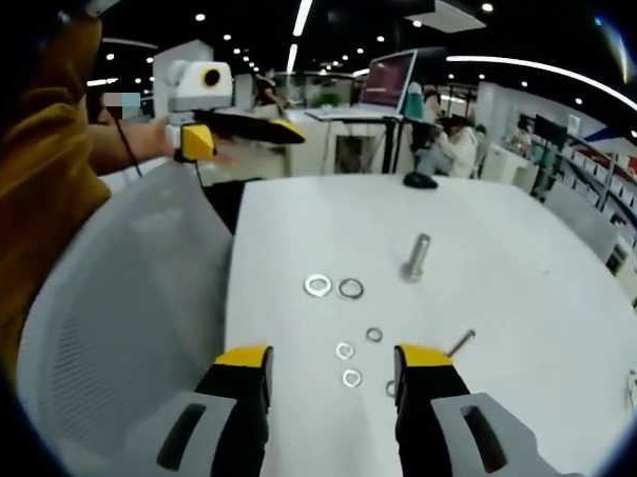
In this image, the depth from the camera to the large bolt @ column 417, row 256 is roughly 0.262 m.
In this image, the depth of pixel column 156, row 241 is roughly 0.205 m.
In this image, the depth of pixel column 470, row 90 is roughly 2.821 m.
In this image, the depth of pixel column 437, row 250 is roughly 0.335 m.
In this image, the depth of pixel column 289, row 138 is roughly 0.225 m.
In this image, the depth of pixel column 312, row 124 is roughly 1.776 m.
